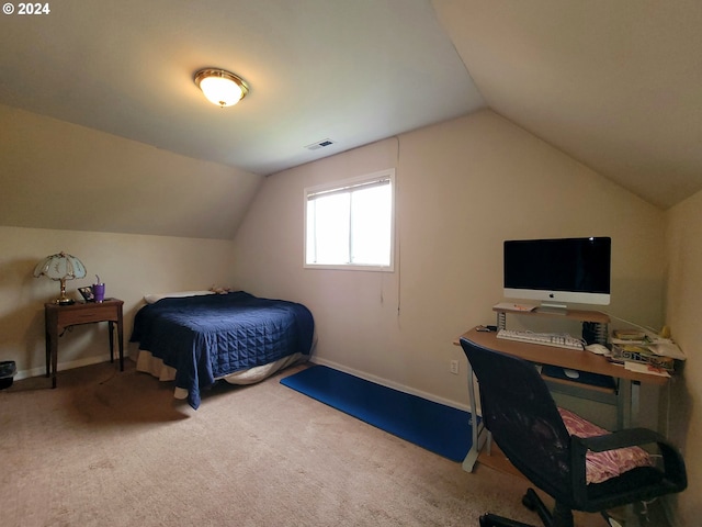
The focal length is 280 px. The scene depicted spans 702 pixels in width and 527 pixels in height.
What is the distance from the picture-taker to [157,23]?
1408 millimetres

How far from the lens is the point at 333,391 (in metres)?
2.71

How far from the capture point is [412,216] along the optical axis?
2.65 meters

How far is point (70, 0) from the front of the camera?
50.3 inches

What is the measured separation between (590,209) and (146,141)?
12.6ft

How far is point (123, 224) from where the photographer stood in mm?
3484

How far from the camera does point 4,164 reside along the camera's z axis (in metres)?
2.44

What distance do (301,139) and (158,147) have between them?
153cm

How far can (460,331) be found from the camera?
238 centimetres

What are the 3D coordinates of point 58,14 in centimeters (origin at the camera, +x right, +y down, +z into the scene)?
(-139, -118, 135)

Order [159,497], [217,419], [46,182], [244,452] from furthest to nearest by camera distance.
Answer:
[46,182], [217,419], [244,452], [159,497]

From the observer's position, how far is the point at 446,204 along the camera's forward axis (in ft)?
8.07

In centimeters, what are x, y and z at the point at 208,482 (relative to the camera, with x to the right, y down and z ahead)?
(-81, 124, 161)

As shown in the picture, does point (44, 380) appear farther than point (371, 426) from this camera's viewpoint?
Yes

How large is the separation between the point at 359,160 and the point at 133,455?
3.02m

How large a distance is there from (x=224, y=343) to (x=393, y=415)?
1588 mm

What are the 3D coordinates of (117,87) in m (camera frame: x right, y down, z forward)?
(-1.58, -1.19, 1.93)

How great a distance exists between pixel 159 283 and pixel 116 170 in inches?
61.3

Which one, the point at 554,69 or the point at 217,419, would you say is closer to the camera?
the point at 554,69

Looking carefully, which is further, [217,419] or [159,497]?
[217,419]

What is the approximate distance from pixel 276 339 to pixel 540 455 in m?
2.44

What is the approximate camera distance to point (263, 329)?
2875mm

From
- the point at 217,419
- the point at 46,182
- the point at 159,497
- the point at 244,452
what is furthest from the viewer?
the point at 46,182
